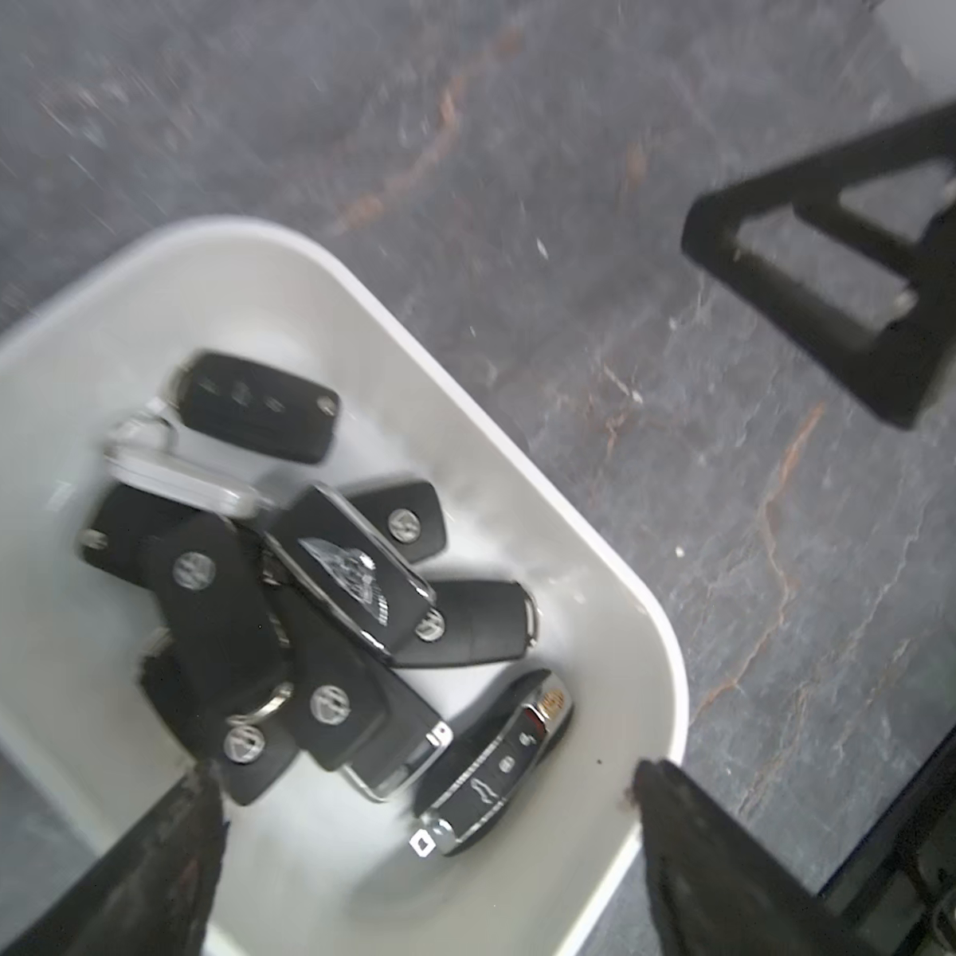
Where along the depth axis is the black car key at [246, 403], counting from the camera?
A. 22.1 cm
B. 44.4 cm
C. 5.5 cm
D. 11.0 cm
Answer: A. 22.1 cm
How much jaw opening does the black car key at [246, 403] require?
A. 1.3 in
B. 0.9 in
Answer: A. 1.3 in
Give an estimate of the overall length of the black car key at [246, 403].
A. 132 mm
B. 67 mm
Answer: B. 67 mm
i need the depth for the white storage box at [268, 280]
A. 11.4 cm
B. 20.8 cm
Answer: B. 20.8 cm
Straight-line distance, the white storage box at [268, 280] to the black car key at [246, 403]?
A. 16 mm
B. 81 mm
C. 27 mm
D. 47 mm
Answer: D. 47 mm
